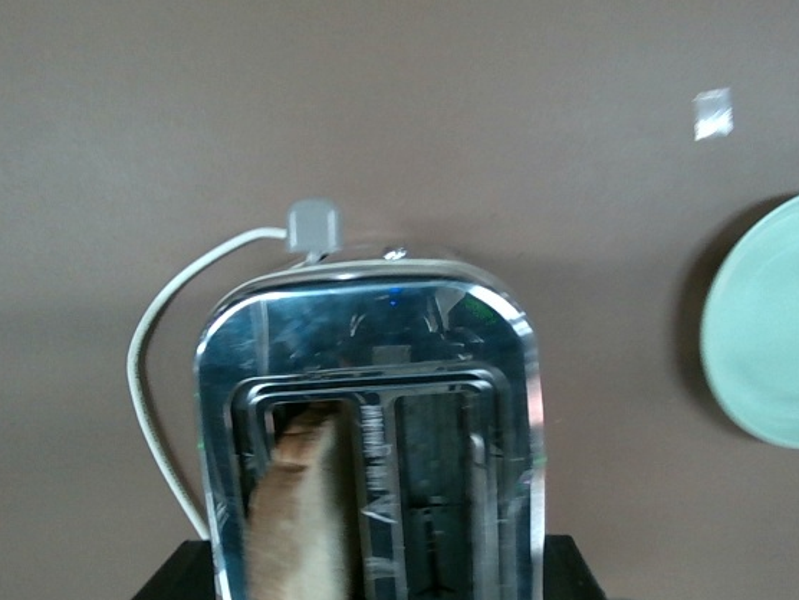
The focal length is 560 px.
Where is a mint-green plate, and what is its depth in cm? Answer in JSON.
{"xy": [788, 312], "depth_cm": 42.3}
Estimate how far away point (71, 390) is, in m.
0.423
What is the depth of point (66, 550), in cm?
45.1
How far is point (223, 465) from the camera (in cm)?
24.5
